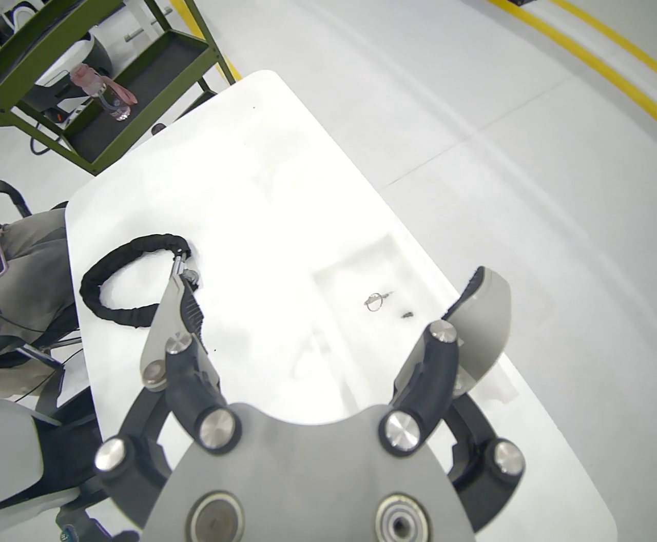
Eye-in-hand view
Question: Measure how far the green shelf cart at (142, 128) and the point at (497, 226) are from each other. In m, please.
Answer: 1.37

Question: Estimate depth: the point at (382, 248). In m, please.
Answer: 0.36

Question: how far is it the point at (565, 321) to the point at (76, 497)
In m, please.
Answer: 1.61

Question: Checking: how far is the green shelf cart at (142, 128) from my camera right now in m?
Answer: 0.82

